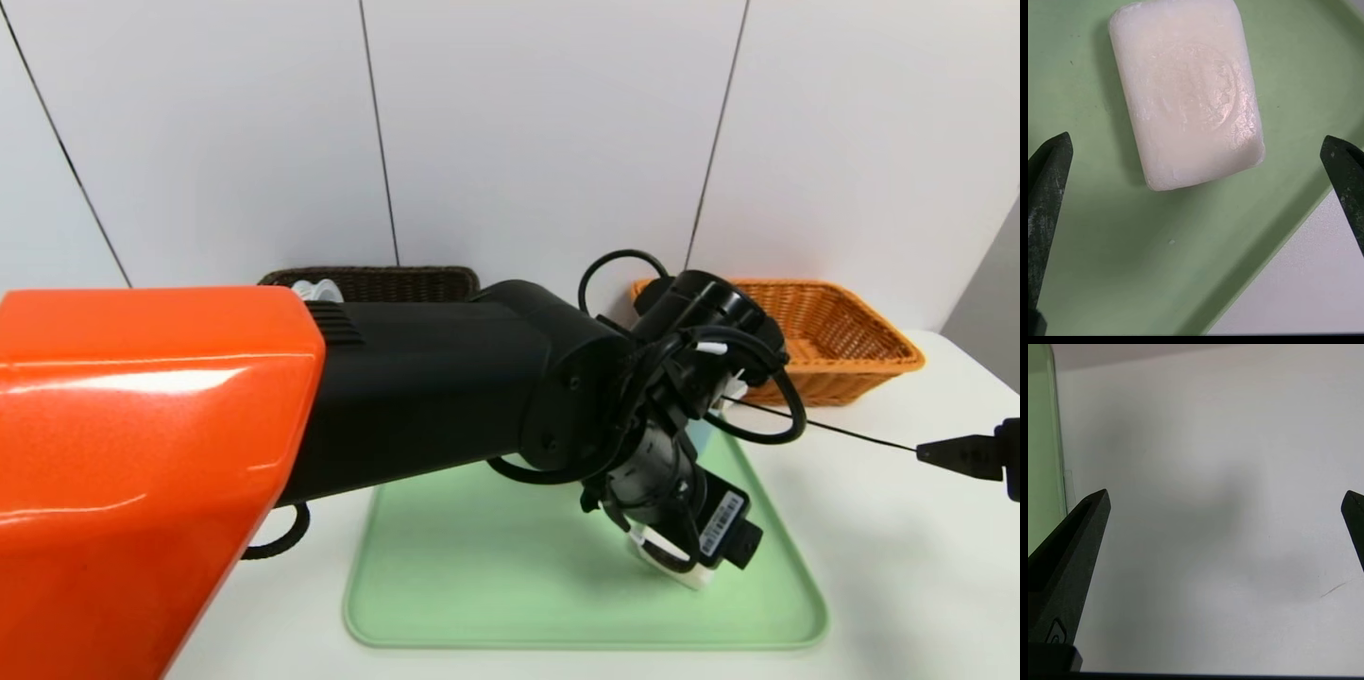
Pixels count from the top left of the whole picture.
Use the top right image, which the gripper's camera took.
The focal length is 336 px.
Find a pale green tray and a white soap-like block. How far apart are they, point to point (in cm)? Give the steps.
Pale green tray: at (1058, 72), depth ≈ 17.0 cm
White soap-like block: at (1185, 88), depth ≈ 15.0 cm
Gap in the image plane ≈ 6.5 cm
Depth gap = 17.0 - 15.0 = 2.0 cm
Distance = sqrt(gap in the image plane^2 + depth gap^2) = sqrt(6.5^2 + 2.0^2) = 6.8 cm
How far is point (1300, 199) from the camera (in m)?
0.188
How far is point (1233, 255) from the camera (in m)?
0.188
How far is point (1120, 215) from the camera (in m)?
0.180
